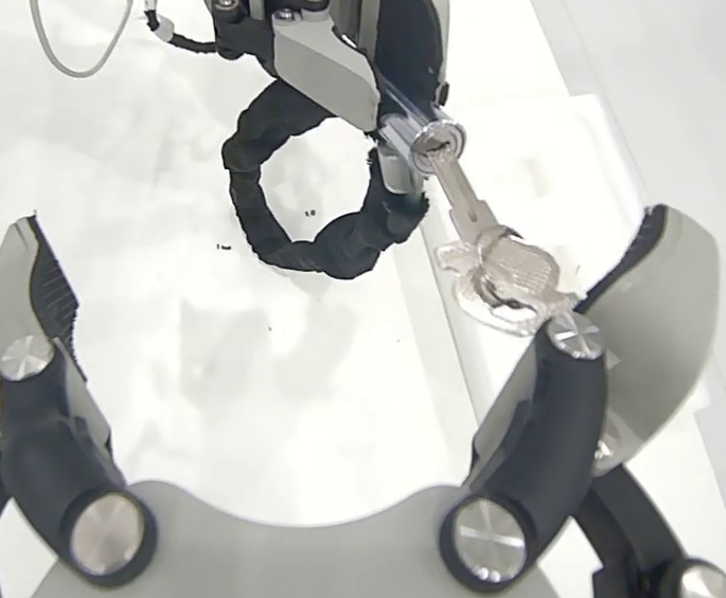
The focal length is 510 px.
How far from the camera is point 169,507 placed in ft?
0.23

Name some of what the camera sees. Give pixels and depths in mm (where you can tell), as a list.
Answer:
- key (465, 201)
- lock (420, 140): 154 mm

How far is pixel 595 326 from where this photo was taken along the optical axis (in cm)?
8.8

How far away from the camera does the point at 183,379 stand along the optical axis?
0.42 meters

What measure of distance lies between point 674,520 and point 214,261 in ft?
1.60

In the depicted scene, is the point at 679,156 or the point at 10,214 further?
the point at 679,156

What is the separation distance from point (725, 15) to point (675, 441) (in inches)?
62.23

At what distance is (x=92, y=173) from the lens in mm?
403

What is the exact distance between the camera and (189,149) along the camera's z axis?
1.395ft

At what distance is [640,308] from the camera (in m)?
0.09

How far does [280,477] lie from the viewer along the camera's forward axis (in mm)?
433

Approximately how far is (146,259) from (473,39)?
15.69 inches

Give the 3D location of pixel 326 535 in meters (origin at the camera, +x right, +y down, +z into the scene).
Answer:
(-0.005, 0.029, 0.068)

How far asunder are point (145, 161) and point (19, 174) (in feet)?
0.34

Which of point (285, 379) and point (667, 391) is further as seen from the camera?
point (285, 379)

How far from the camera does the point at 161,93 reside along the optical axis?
42.0 centimetres

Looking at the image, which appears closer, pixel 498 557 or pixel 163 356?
pixel 498 557

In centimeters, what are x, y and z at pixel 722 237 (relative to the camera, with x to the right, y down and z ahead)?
(92.6, -15.3, 134.2)
